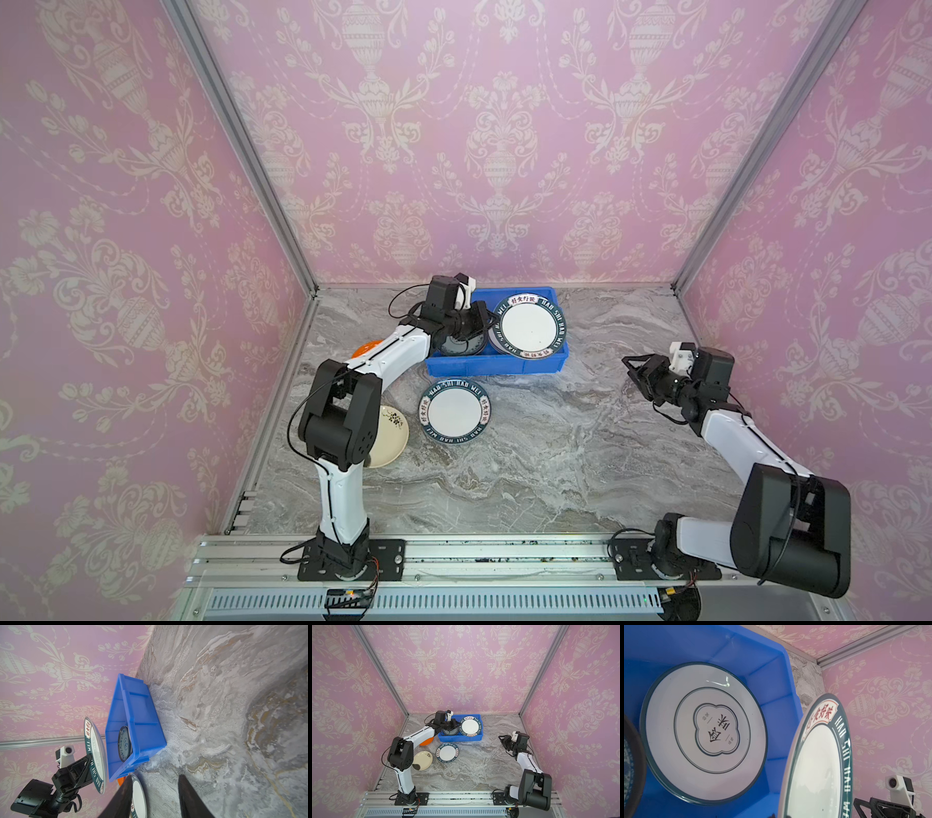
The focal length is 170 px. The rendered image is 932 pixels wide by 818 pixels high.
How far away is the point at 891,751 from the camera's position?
0.59 meters

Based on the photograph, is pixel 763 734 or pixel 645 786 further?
pixel 763 734

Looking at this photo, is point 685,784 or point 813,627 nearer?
point 685,784

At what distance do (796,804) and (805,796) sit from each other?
0.01 meters

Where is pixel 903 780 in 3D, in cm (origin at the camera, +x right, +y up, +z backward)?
(28.8, -12.7, -37.4)

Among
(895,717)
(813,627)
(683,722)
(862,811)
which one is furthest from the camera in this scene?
(895,717)

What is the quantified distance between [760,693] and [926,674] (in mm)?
552

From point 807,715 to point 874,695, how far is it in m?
0.61

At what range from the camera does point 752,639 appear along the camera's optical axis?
22.0 cm

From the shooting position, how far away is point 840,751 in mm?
181

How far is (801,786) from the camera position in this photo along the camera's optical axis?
0.12m

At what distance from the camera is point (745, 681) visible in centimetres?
32.3

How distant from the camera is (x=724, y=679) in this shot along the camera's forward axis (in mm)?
259

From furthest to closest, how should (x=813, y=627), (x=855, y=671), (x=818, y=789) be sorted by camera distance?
(x=855, y=671) → (x=813, y=627) → (x=818, y=789)

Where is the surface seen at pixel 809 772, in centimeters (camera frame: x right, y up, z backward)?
(2.6, -3.9, -13.5)

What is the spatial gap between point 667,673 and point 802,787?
18.8 cm

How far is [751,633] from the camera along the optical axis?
0.22m

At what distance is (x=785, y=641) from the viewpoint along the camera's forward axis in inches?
20.41

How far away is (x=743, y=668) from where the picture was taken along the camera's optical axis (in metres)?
0.29

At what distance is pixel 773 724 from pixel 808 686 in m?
0.30

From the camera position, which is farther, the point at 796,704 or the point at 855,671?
the point at 855,671

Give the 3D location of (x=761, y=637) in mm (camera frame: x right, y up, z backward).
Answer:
(-22, 107, -235)

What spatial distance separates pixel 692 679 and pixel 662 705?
2.01 inches
